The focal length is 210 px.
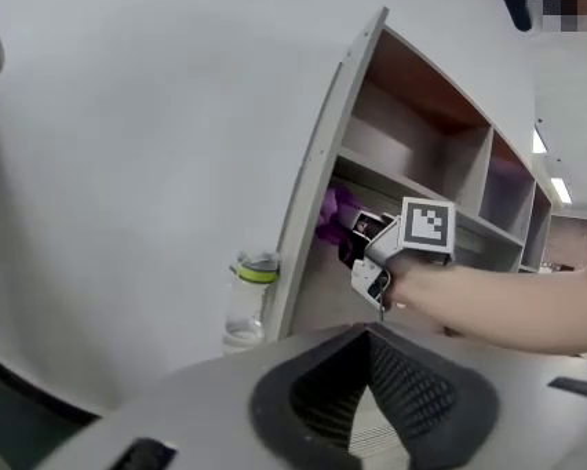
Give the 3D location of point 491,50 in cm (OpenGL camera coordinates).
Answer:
(67.9, 70.3, -37.1)

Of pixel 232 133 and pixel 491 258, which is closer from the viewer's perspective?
pixel 232 133

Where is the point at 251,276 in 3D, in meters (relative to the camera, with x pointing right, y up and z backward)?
(-0.059, -0.057, -0.294)

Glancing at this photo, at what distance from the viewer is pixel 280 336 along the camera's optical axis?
25.5 cm

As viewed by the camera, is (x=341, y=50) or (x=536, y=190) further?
(x=536, y=190)

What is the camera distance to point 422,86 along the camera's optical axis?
0.907ft

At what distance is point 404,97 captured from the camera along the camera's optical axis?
33.1cm

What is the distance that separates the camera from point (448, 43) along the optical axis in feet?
1.141

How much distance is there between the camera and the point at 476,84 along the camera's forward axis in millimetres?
388

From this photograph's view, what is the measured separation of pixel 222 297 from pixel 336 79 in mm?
430

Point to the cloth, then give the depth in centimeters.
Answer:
(332, 210), 30.1 centimeters

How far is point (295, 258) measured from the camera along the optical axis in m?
0.248

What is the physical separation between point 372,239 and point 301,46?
14.82 inches

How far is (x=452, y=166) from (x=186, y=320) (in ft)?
2.055

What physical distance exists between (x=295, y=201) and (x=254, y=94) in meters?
0.199

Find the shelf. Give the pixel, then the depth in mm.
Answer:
(356, 135), 355 mm

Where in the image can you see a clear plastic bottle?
(245,294)

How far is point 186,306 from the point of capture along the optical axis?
35.6cm

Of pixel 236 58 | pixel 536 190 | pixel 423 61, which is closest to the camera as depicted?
pixel 423 61

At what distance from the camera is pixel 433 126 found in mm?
376
